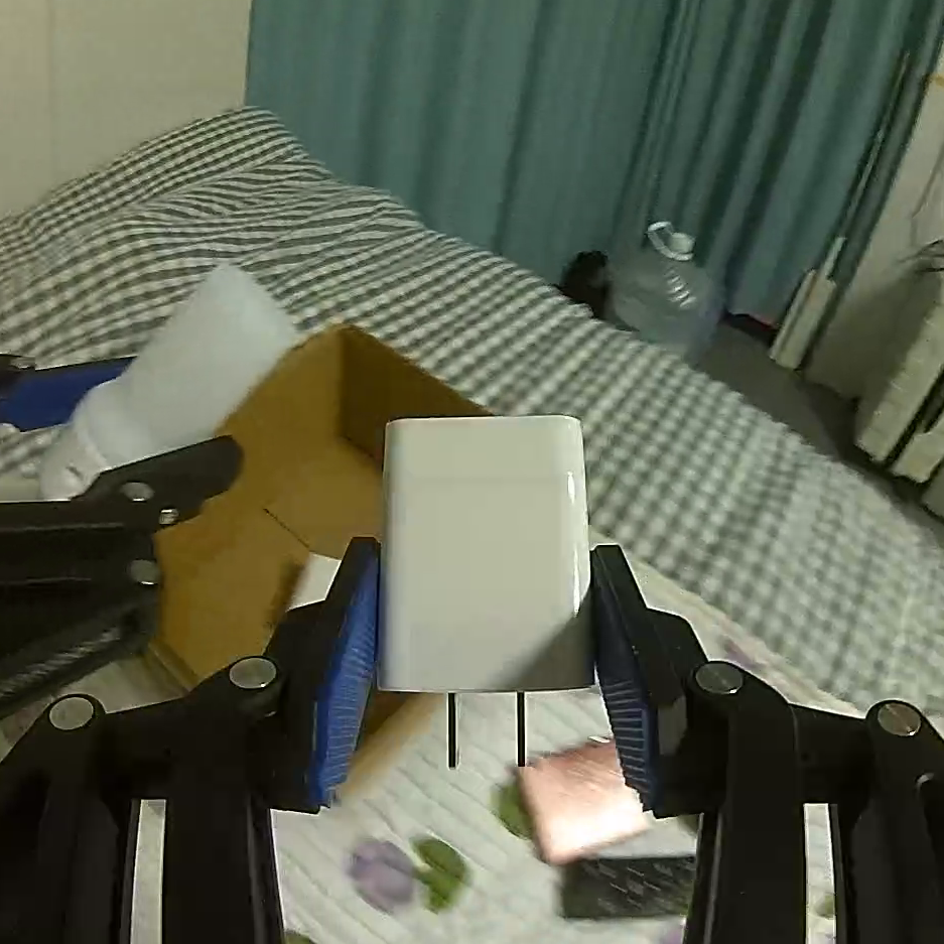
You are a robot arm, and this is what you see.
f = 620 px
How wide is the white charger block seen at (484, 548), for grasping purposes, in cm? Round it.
roughly 4 cm
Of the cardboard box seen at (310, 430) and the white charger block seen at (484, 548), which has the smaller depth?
The white charger block sits closer.
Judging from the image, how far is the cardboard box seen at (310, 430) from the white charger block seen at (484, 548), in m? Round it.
0.32 m or so.
